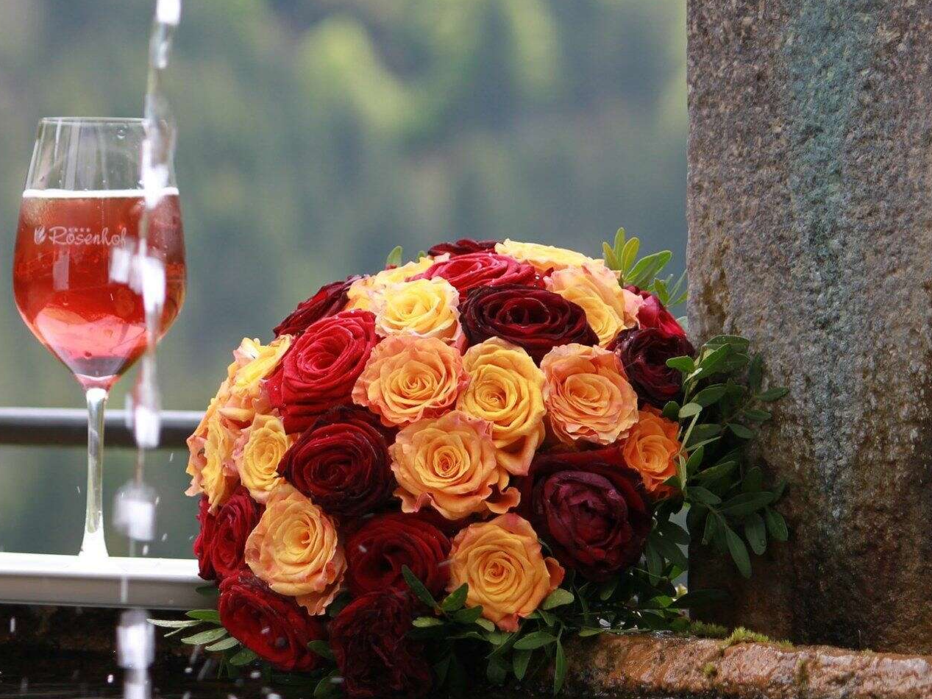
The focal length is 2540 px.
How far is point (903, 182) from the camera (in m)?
1.013
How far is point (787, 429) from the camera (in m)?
1.057
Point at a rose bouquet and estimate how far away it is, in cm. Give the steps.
Position in the image: (468, 468)
Opposite edges: (195, 552), (777, 393)
Span in pixels = sqrt((777 - 195)**2 + (552 - 393)**2) = 603 px
Physical span ~ 25.0 cm
Distance = focal length * physical span / span in pixels = 2540 * 25.0 / 603 = 105.3 cm
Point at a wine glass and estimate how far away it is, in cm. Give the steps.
Position in the image: (92, 265)
Opposite edges: (92, 118), (98, 556)
Span in pixels = sqrt((98 - 92)**2 + (556 - 118)**2) = 438 px
Physical span ~ 20.5 cm
Distance = focal length * physical span / span in pixels = 2540 * 20.5 / 438 = 118.9 cm
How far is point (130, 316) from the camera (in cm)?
119.5
